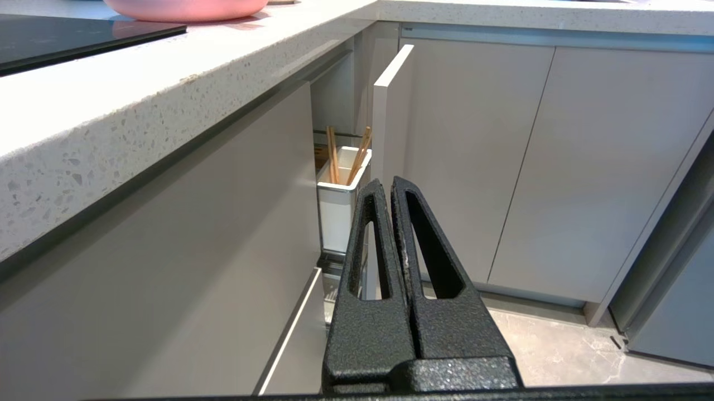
| point (632,218) distance from viewpoint | 83.5 centimetres |
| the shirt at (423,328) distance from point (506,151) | No shirt in view |
| point (212,347) depth estimate | 34.1 centimetres |
